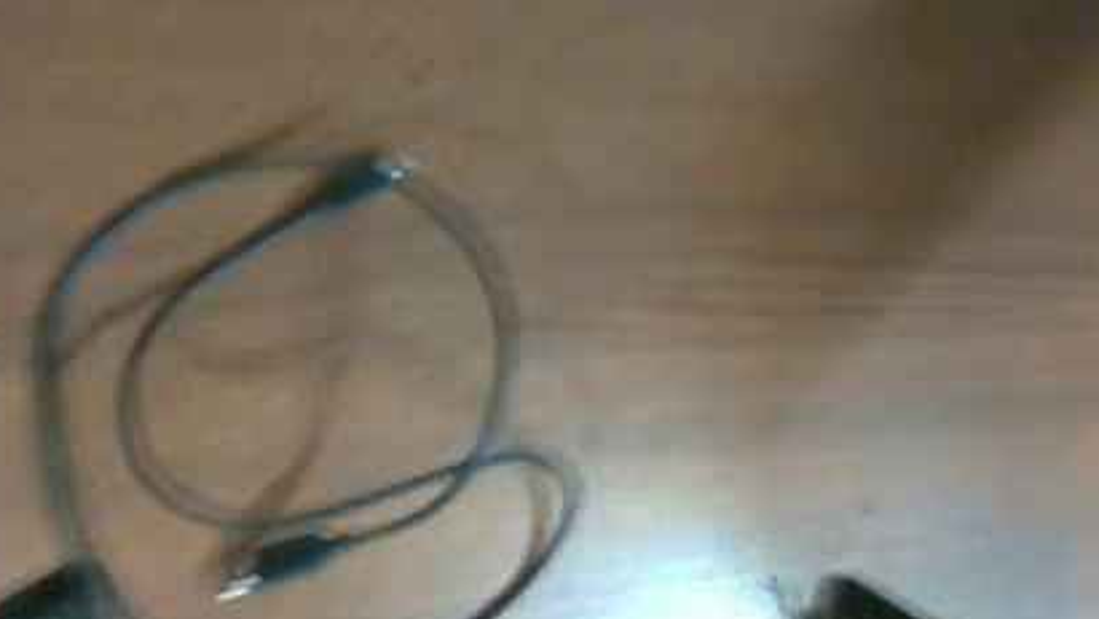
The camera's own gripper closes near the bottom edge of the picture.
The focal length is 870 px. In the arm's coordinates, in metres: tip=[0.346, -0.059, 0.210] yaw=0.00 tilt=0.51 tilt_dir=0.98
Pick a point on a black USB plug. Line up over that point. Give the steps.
Black USB plug: pixel (282, 561)
Where the gripper would land: (288, 379)
Gap right in the picture ≈ -0.002 m
Gap up in the picture ≈ -0.065 m
Picture right, in the arm's axes = (cos(yaw), sin(yaw)) = (cos(0.00), sin(0.00)) = (1.000, 0.000)
Picture up, in the arm's axes = (-sin(yaw), cos(yaw)) = (0.000, 1.000)
Move = gap right × picture right + gap up × picture up = -0.002 × (1.000, 0.000) + (-0.065) × (0.000, 1.000) = (-0.002, -0.065) m
Target = tip + move = (0.346, -0.059) + (-0.002, -0.065) = (0.344, -0.124) m
Distance to move = √((-0.002)² + (-0.065)²) = 0.065 m
Already lined up (within 0.02 m)? 0.065 ≥ 0.02, so no
